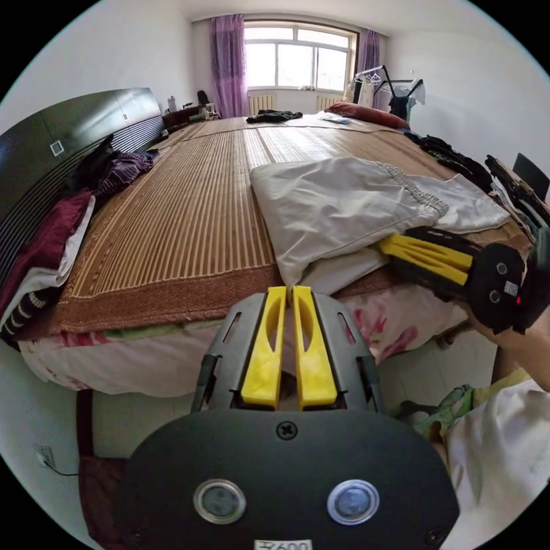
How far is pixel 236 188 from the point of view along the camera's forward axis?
581mm

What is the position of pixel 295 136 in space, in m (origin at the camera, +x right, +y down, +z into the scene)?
(0.123, -0.914, 1.060)

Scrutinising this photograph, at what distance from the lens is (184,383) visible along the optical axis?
0.341 meters

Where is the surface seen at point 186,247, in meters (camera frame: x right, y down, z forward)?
(-0.202, -0.064, 0.406)

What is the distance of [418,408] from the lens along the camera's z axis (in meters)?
0.652

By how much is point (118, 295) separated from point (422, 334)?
0.721 metres

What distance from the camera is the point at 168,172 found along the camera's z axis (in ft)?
2.518

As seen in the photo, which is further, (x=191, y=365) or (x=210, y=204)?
(x=210, y=204)

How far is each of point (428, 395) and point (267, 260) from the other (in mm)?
1344

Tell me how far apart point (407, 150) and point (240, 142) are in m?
1.183

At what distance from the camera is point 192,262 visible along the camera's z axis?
14.88 inches

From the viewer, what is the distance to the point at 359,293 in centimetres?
32.9

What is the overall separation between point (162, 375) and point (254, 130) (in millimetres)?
1587

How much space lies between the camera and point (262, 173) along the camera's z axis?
50.9cm

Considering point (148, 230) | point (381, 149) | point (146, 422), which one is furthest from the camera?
point (381, 149)

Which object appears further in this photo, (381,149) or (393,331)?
(381,149)

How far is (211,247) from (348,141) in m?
1.221

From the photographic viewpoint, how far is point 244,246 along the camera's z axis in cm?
39.9

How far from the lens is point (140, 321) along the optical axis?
0.942 ft

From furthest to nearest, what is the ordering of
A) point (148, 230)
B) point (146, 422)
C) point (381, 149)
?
point (381, 149) > point (146, 422) > point (148, 230)

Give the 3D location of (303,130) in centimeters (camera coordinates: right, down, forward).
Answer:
(19.4, -109.3, 118.8)

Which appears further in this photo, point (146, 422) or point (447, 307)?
point (146, 422)

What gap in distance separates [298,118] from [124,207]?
197.0cm
